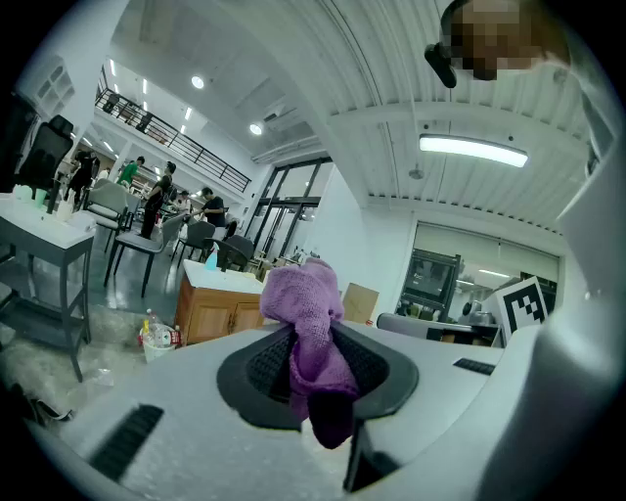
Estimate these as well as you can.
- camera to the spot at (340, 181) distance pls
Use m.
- Roughly 3.637 m
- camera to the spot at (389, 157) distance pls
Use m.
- Roughly 1.824 m
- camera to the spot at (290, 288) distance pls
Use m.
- Roughly 0.105 m
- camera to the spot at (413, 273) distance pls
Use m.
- Roughly 2.463 m
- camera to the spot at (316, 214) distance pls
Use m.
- Roughly 3.747 m
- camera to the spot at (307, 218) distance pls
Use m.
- Roughly 4.359 m
